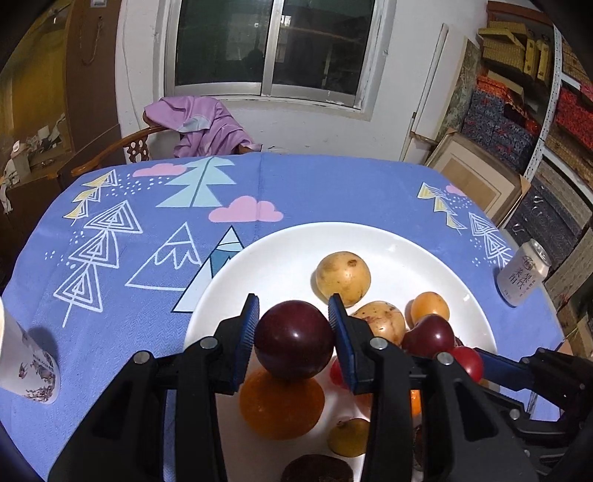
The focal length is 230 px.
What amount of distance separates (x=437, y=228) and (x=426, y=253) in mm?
135

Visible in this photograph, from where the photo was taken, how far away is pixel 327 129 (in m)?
1.118

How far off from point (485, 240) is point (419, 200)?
0.156m

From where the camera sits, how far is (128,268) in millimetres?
185

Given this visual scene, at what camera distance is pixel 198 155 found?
2.627 ft

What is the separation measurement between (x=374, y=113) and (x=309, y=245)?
122.7cm

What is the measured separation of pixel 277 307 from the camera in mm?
103

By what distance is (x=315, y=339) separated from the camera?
0.300ft

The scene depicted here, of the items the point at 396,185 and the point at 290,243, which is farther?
the point at 396,185

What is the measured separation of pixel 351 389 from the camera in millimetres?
64

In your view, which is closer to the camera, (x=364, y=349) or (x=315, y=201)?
(x=364, y=349)

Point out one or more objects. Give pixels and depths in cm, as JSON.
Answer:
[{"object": "dark plum", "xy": [293, 339], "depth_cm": 9.0}]

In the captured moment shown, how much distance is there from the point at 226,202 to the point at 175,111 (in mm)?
732

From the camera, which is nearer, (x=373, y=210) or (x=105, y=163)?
(x=373, y=210)

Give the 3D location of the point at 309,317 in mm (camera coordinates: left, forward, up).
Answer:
(-7, 98, -32)

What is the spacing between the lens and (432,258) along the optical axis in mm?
207

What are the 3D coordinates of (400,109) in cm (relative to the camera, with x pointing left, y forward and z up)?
(-63.0, 105.8, 79.2)

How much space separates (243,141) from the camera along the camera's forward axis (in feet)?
2.127
